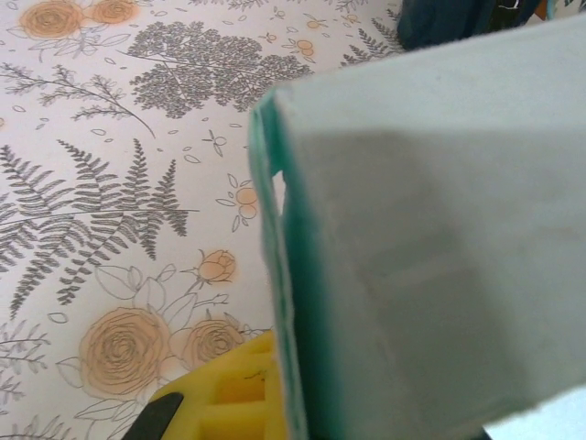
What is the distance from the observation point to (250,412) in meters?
0.06

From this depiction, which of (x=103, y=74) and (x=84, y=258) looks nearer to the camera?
(x=84, y=258)

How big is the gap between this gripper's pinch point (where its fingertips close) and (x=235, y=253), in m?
0.10

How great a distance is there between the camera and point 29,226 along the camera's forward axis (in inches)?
7.32

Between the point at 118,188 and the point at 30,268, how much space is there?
0.191 ft

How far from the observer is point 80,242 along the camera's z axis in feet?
0.61

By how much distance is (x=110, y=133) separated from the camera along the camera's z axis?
21.5cm

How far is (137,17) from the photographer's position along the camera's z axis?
0.849 ft

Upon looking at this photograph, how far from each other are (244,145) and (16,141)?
0.13 m

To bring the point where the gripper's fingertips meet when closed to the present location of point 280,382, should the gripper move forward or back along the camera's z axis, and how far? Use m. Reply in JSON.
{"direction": "back", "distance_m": 0.027}

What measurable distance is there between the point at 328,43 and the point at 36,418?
0.919 feet

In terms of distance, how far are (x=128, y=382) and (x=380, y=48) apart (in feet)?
0.89

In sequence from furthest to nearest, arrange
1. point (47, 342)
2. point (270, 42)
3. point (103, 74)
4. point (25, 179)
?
point (270, 42) > point (103, 74) > point (25, 179) > point (47, 342)

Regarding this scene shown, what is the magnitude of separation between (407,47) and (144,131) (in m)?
0.20

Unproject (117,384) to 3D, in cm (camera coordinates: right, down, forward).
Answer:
(-8.1, 7.4, 15.9)

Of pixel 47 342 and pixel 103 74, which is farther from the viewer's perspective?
pixel 103 74

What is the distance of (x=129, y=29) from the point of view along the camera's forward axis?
0.25 meters

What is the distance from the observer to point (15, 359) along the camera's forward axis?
0.16 meters

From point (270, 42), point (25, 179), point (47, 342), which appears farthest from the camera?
point (270, 42)

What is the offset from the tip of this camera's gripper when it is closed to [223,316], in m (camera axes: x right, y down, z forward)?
(-0.038, 0.013, 0.082)

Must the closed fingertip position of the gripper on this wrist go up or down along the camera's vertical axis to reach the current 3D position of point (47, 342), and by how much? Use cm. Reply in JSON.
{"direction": "down", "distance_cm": 2.2}

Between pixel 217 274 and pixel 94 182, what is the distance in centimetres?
8.9

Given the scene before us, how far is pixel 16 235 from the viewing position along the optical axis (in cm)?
18.3

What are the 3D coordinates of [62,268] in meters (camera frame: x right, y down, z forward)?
(-0.118, 0.024, 0.179)

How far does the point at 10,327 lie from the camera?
16.5cm

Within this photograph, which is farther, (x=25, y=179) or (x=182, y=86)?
(x=182, y=86)

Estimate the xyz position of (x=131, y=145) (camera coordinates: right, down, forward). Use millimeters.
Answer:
(-99, -45, 212)
